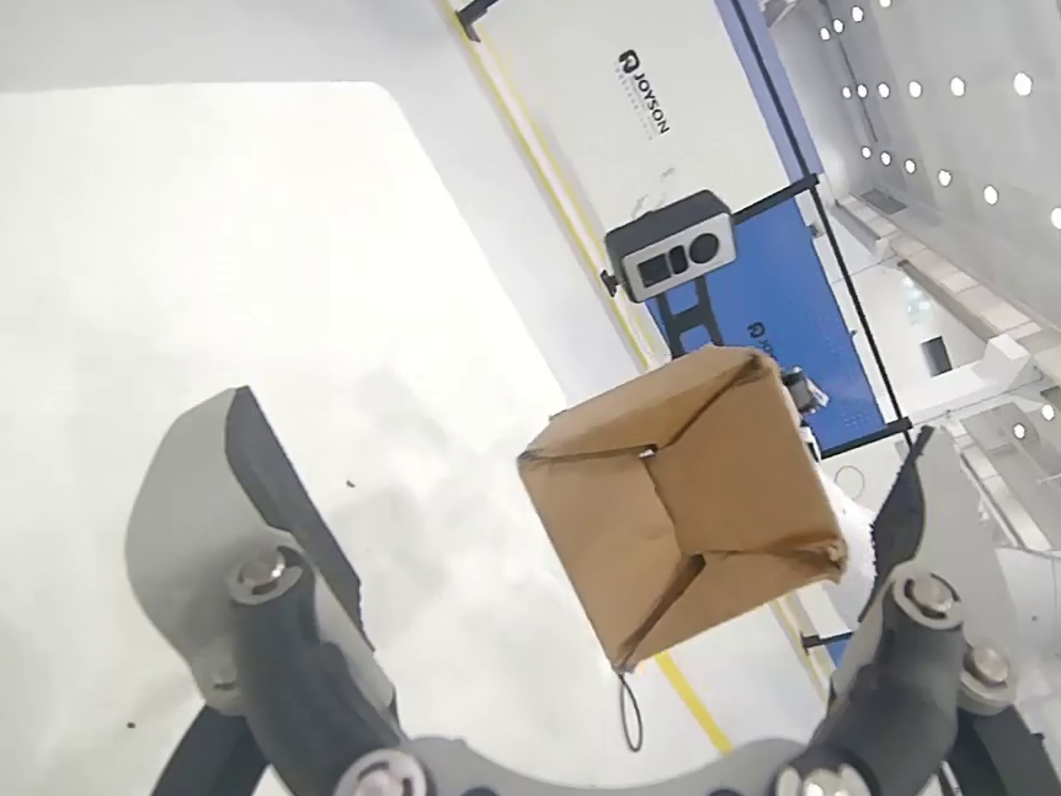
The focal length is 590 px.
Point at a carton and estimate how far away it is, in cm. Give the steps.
Pixel: (680, 505)
Edges: (559, 556), (807, 447)
Size in pixels = sqrt((807 - 559)^2 + (556 - 447)^2) = 271 px
Actual size: about 8.5 cm
Distance = focal length * actual size / size in pixels = 590 * 8.5 / 271 = 18.5 cm
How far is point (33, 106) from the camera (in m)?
0.263
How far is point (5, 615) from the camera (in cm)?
19.4
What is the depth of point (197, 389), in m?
0.297
